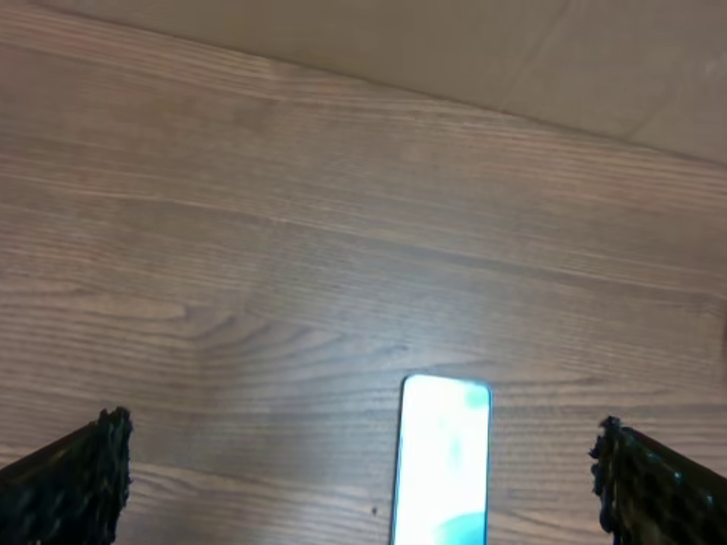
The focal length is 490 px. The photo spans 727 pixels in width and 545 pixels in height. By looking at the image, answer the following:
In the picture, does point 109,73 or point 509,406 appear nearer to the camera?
point 509,406

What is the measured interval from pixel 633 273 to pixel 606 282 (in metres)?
0.03

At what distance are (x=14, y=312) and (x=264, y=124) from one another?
0.26m

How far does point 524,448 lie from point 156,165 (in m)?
0.40

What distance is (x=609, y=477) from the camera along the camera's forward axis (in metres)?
0.10

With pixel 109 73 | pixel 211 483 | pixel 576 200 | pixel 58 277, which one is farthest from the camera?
pixel 576 200

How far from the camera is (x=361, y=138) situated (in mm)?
470

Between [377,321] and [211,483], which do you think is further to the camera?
[377,321]

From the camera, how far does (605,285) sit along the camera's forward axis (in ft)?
1.53

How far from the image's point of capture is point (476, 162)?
18.99 inches

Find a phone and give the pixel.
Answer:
(443, 456)

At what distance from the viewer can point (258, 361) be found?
39.9cm

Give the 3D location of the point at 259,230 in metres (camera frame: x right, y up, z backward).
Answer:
(-0.090, 0.036, -0.429)

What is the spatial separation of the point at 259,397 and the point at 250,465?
2.01 inches

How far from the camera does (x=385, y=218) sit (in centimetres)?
45.1

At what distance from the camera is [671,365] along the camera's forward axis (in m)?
0.46

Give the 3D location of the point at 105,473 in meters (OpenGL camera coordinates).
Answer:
(-0.047, -0.036, -0.088)

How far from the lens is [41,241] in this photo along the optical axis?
398 mm
